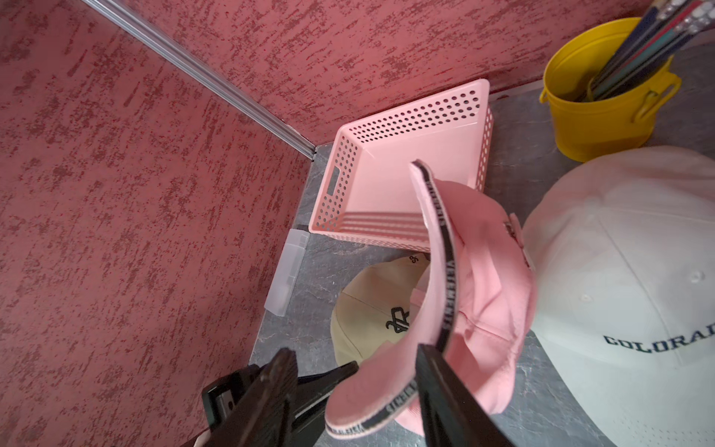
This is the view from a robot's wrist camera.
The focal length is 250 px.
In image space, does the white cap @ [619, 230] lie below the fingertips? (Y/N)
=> N.
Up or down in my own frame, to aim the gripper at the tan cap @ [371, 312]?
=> Down.
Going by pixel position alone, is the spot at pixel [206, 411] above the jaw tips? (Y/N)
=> N.
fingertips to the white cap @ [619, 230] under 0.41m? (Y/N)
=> Y.
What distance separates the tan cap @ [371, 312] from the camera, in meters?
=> 0.368m.
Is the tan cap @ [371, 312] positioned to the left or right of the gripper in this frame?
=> Right.
